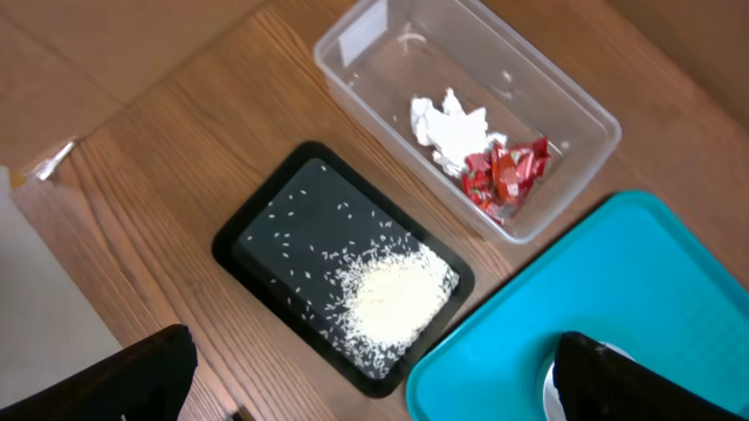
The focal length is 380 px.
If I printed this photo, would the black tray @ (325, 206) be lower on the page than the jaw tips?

no

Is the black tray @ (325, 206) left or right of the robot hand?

left

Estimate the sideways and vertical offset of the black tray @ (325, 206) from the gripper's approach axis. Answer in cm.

left: 6.4, down: 13.6

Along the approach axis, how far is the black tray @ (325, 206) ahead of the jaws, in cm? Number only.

36.9

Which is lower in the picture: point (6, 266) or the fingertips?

the fingertips

